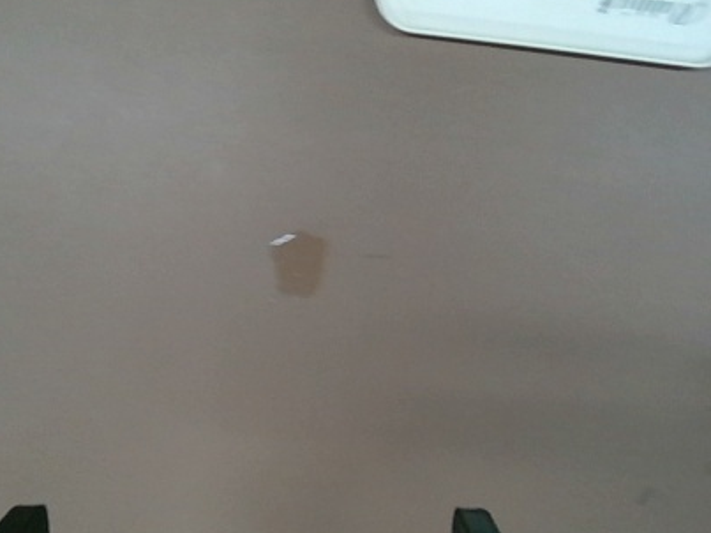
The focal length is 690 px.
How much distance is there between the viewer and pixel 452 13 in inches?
23.57

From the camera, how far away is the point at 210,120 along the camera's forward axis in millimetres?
601

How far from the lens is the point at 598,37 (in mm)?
608

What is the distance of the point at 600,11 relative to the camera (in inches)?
23.86

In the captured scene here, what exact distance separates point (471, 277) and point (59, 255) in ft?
1.234

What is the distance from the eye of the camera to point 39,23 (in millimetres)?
585

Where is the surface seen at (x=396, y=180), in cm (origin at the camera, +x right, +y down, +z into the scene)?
(3.5, -7.5, 61.5)

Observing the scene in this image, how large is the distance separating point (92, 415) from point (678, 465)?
1.802 ft

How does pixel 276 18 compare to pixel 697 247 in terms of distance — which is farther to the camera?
pixel 697 247

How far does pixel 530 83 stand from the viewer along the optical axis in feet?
2.008

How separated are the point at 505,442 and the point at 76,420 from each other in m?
0.403

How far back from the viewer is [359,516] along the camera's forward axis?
2.111 ft

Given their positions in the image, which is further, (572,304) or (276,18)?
(572,304)

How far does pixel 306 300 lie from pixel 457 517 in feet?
1.550

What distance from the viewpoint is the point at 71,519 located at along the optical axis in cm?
63.0

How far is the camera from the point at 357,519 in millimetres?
644

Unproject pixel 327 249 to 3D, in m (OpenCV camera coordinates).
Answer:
(-0.026, -0.015, 0.617)

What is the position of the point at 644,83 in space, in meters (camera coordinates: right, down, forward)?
(0.248, -0.157, 0.617)

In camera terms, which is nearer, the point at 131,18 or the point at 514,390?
the point at 131,18

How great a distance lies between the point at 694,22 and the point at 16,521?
25.55 inches

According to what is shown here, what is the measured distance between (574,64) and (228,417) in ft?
1.441
